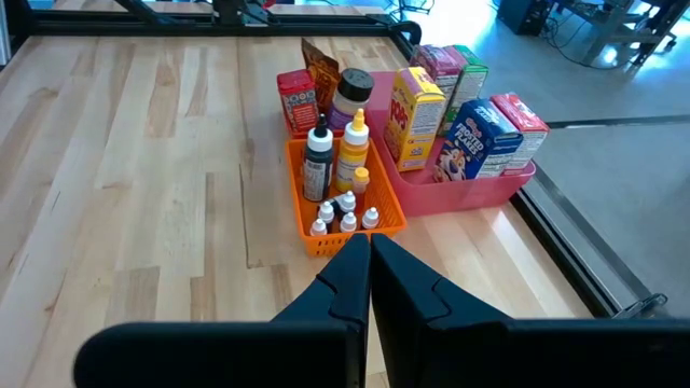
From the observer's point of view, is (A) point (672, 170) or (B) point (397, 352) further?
(A) point (672, 170)

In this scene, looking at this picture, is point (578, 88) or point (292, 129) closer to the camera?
point (292, 129)

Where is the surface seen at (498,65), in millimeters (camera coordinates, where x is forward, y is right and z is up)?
(2715, 1222, 997)

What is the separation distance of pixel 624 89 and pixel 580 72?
1.101 ft

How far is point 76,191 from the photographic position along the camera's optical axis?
16.49 inches

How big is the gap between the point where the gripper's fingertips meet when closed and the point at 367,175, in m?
0.293

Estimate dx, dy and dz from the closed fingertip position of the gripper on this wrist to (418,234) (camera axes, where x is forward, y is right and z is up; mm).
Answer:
(324, 84, -33)

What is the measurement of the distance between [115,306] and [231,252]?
0.385 ft

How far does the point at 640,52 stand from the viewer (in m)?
3.086

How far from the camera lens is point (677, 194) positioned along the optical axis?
1896mm

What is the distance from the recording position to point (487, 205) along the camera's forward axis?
46.9 centimetres

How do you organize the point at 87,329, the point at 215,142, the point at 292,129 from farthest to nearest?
the point at 215,142 → the point at 292,129 → the point at 87,329

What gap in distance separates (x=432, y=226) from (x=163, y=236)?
32.0 centimetres

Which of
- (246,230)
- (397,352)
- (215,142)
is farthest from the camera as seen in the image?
(215,142)

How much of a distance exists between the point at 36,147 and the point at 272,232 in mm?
344

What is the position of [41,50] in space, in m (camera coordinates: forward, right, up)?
(0.612, -0.531, 0.252)

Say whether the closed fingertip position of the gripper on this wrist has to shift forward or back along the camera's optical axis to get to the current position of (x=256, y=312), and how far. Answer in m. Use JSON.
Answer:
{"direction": "forward", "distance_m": 0.238}

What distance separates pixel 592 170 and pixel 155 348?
2406 millimetres

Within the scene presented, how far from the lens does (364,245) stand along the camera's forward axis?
0.096m

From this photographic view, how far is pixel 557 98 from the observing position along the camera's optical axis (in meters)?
2.468

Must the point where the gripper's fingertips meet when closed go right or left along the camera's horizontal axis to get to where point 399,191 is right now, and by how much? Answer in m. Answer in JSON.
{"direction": "right", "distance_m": 0.057}

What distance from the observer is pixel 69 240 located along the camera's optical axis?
0.374 meters

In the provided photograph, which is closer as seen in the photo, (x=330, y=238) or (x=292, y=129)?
(x=330, y=238)

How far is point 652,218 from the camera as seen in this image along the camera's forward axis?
1750 mm

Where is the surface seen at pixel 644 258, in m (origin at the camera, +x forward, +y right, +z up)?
(1.561, 1.364, -0.295)

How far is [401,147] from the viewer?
474mm

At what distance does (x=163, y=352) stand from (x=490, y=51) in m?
3.304
